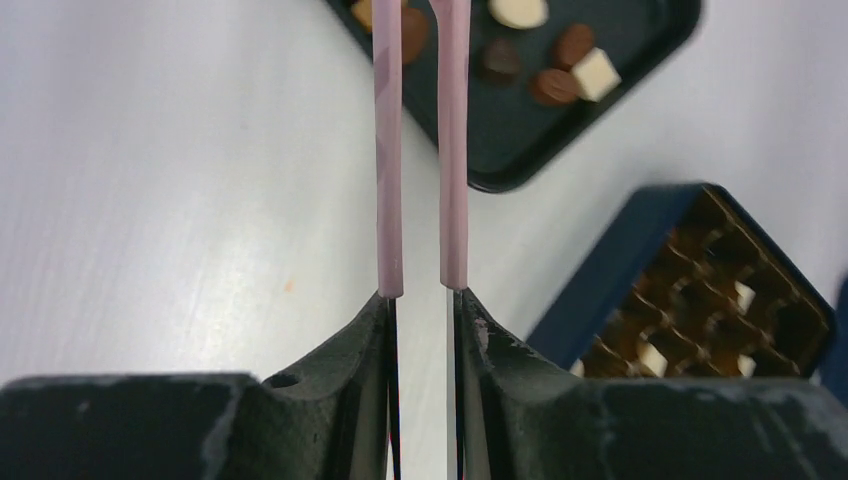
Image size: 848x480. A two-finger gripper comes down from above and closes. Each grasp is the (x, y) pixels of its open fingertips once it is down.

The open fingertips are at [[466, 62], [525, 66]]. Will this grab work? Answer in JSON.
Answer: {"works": true}

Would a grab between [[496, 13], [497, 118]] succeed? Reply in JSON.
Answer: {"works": true}

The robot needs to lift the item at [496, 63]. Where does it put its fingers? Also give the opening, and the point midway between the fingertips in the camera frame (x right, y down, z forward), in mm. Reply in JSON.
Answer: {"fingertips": [[491, 23], [498, 109]], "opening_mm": 58, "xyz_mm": [44, -121, 298]}

